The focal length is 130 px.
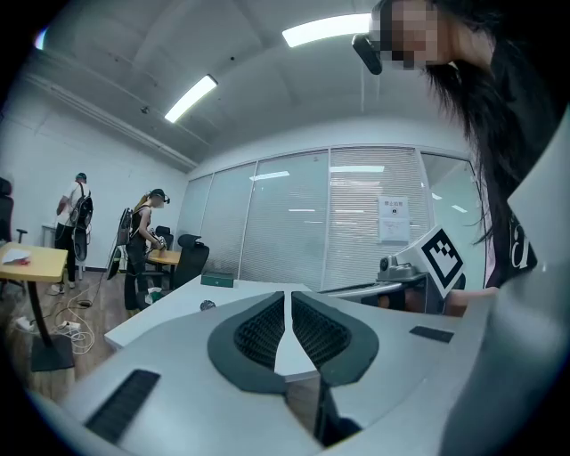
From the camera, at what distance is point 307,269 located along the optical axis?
135.1 cm

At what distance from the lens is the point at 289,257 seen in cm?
145.3

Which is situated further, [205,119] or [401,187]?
[205,119]

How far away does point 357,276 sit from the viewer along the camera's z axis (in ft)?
3.762

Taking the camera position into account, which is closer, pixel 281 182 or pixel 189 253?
pixel 189 253

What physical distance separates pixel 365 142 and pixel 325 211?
3.396ft

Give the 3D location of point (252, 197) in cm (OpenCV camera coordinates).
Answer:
(-45.9, -41.4, 181.9)

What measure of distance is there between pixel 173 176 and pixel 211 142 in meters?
1.215

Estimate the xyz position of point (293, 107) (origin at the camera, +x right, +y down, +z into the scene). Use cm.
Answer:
(14.0, -209.3, 188.9)

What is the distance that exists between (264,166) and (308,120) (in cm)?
98.3

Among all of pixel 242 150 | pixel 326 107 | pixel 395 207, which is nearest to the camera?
pixel 395 207

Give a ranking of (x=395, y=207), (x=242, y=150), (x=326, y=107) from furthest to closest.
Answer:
(x=242, y=150) → (x=326, y=107) → (x=395, y=207)

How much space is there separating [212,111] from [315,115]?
2.037m

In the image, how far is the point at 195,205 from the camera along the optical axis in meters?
2.374

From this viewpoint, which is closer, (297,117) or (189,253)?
(189,253)

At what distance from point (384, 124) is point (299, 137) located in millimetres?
1185

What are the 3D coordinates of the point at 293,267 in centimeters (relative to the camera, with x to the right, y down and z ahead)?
(8.6, 44.1, 141.3)

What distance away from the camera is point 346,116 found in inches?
58.74

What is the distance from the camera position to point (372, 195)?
1.222 meters

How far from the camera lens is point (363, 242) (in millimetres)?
1185

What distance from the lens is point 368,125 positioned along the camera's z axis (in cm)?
135.5

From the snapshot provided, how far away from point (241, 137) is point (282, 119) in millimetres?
847

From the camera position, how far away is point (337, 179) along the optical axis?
140.3 centimetres
